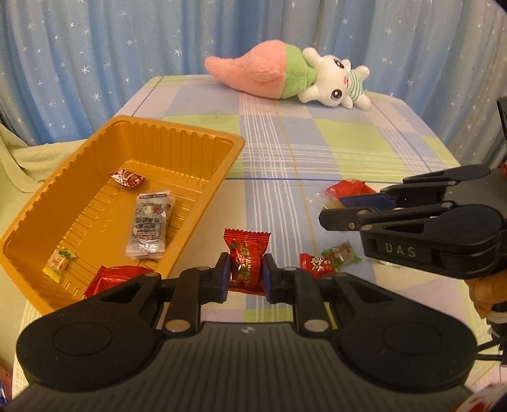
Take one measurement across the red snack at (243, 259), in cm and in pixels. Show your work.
Real size ~ 4.1 cm
Opposite edges: (240, 290), (247, 231)
Size in the image = sqrt((247 - 240)**2 + (290 - 231)**2) = 59 px
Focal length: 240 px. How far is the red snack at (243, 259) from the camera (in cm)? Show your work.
Depth = focal length * real size / size in the image = 240 * 4.1 / 59 = 16.7 cm
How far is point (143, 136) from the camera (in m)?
0.309
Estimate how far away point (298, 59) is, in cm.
41.7
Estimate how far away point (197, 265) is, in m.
0.238
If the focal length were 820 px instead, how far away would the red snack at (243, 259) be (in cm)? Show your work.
Depth = focal length * real size / size in the image = 820 * 4.1 / 59 = 57.0 cm
